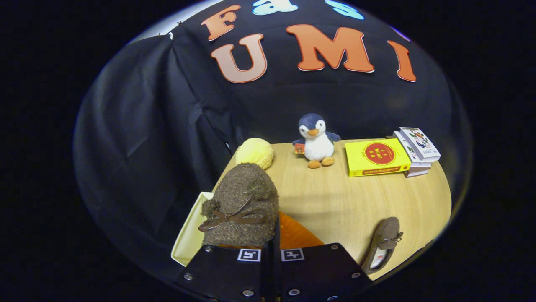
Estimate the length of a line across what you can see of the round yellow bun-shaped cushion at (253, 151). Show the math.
True size ≈ 14.6 cm
Edge pixels: (238, 148), (273, 155)
Size in the image = √((273 - 238)² + (155 - 148)²) = 36 px
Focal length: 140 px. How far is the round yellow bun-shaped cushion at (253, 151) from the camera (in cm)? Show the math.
Distance from the camera = focal length · true size / size in the image = 140 · 14.6 / 36 = 56.8 cm
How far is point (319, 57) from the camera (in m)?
0.427
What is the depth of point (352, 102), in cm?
54.0
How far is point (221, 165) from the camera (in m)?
1.024
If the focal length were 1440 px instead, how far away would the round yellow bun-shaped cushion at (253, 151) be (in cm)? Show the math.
Distance from the camera = focal length · true size / size in the image = 1440 · 14.6 / 36 = 584.0 cm
